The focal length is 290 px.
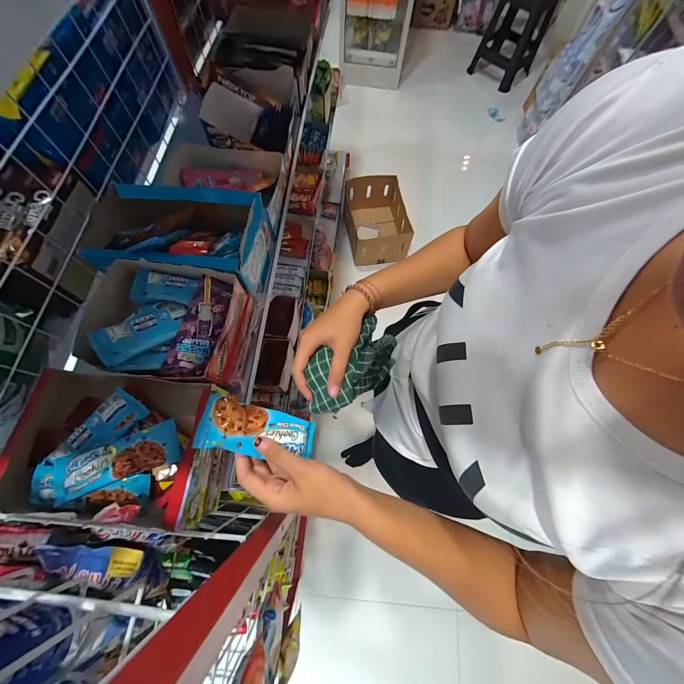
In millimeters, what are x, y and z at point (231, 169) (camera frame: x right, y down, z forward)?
(-213, -333, 557)

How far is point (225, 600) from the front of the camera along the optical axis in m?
0.19

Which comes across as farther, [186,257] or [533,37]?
[533,37]

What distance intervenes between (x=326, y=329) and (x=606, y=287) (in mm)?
257

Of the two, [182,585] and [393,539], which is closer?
[393,539]

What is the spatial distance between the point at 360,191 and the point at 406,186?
67.9cm

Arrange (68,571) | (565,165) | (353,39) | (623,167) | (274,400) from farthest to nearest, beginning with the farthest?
(353,39)
(274,400)
(68,571)
(565,165)
(623,167)

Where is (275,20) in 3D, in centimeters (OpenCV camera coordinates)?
(-15.3, -74.2, 66.6)

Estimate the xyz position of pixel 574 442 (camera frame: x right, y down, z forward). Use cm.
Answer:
(14.2, 6.1, 17.6)

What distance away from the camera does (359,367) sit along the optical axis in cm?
36.1

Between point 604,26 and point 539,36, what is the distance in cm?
73.6

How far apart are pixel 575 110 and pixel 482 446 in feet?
0.81

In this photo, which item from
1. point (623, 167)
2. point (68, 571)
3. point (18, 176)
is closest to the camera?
point (623, 167)

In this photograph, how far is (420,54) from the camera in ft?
6.75

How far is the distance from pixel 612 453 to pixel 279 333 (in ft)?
2.28

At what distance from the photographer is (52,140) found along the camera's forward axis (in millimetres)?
410

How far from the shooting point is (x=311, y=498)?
27.1 cm

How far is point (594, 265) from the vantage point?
18.0 centimetres

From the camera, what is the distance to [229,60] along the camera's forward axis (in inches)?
23.75

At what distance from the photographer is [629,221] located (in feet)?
0.54

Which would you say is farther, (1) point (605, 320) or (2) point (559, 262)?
(2) point (559, 262)

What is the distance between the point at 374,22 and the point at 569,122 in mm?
2389

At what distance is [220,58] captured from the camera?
0.60m
